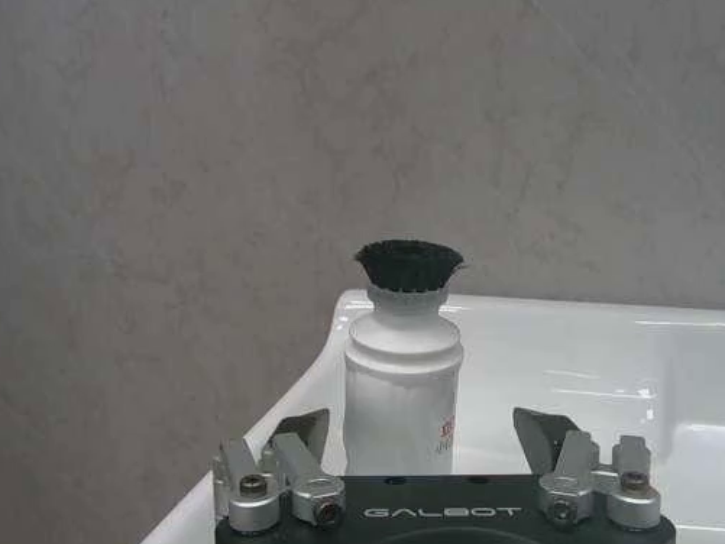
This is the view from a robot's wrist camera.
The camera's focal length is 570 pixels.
<question>How far is the black cap near (411, 266) from where the picture was taken?</question>
<answer>roughly 17.0 cm</answer>
<question>what is distance of point (235, 363) to the camera</question>
<answer>roughly 46.9 cm</answer>
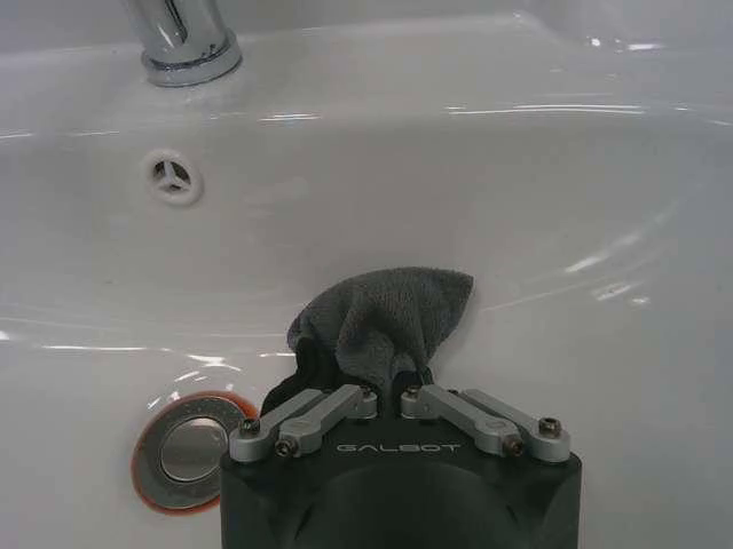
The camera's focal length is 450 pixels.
<question>How far is the drain near (189, 450) from where the picture was taken?</question>
<answer>roughly 21.9 cm</answer>
<question>what is distance of point (352, 37) to the camera</question>
<answer>roughly 21.7 cm</answer>
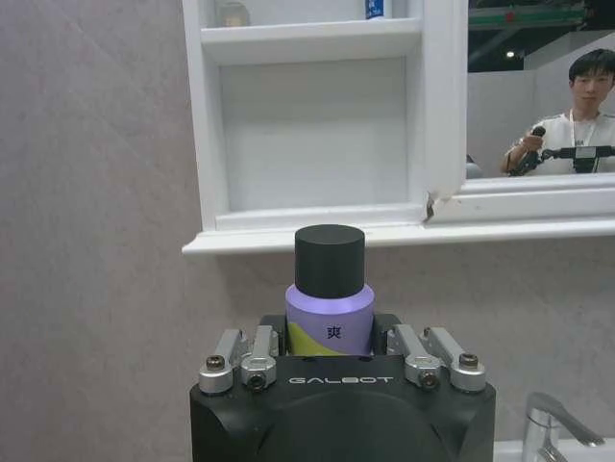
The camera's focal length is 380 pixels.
<question>How far is the lilac cylindrical bottle near (329, 319) from where the picture was taken?</question>
<answer>roughly 17.9 cm</answer>
<question>what is distance of point (100, 212) to the camera</question>
<answer>roughly 57.5 cm</answer>
